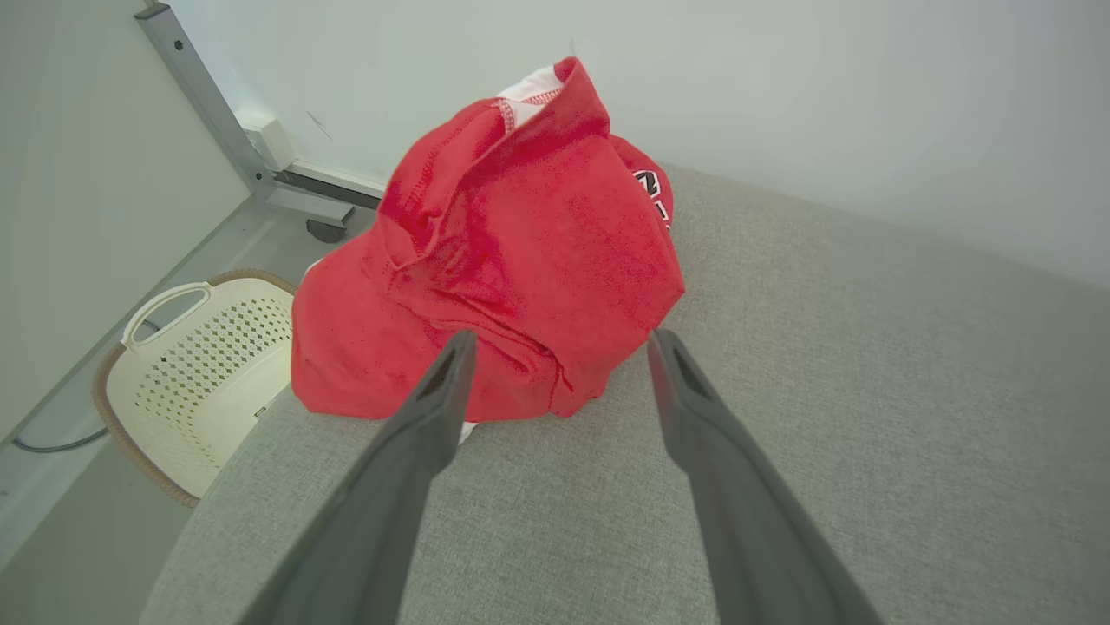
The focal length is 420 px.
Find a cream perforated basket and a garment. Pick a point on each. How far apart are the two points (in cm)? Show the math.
Cream perforated basket: at (199, 365), depth ≈ 63.5 cm
Garment: at (520, 261), depth ≈ 18.8 cm
Offset across the image ≈ 54.9 cm
Depth offset = 63.5 - 18.8 = 44.7 cm
Straight-line distance = √(offset across the image² + depth offset²) = √(54.9² + 44.7²) = 70.8 cm
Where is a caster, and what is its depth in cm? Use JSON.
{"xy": [325, 229], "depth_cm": 88.8}
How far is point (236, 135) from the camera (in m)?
0.746
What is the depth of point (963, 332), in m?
0.291
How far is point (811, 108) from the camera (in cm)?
45.0
